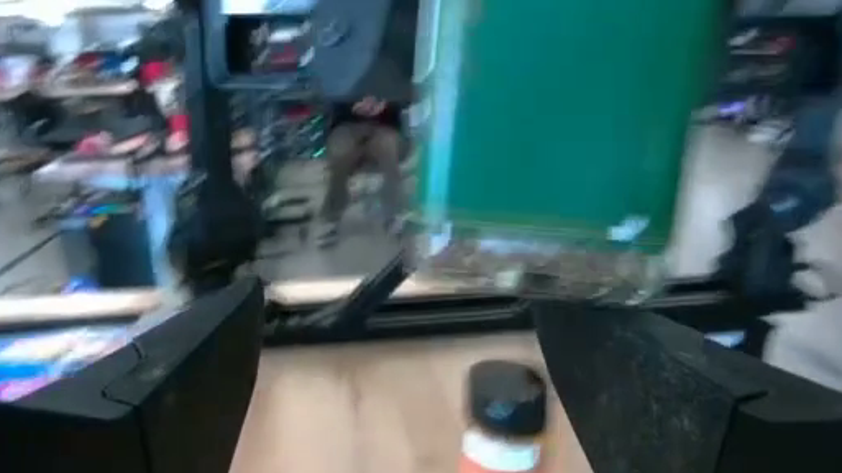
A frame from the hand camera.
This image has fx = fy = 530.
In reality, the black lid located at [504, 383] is 4.0 centimeters wide.
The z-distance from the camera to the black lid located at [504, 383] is 29.3 centimeters.
